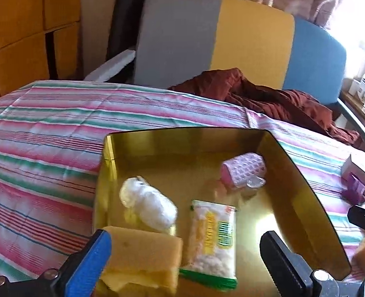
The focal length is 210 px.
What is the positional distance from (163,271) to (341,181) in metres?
0.428

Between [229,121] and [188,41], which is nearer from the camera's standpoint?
[229,121]

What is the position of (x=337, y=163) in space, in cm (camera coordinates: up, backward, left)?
(-2.5, -40.3, -38.6)

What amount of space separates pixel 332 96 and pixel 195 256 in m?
1.156

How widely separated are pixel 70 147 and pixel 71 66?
1.061 m

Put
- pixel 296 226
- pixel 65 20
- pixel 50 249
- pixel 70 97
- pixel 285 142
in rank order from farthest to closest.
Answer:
pixel 65 20
pixel 70 97
pixel 285 142
pixel 296 226
pixel 50 249

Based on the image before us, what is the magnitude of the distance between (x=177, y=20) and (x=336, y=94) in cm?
92.1

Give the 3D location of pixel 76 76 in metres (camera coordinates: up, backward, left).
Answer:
(0.508, -1.196, 0.709)

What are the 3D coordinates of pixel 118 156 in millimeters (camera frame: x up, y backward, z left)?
(-10, -313, 101)

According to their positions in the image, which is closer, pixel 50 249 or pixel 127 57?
pixel 50 249

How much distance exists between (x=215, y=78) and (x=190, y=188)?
1.425 feet

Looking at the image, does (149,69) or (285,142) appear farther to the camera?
(149,69)

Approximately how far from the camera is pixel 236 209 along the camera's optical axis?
0.266 metres

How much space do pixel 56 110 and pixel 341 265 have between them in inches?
24.43

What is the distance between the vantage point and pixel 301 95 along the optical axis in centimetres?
63.4

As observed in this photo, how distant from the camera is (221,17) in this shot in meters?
0.819

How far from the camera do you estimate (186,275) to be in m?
0.180

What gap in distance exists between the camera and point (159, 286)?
17.5cm

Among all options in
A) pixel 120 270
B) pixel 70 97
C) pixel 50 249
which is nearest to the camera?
pixel 120 270

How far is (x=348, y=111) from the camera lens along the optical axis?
815 millimetres

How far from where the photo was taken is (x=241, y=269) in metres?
0.198

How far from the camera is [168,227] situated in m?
0.216

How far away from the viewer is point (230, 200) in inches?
10.89
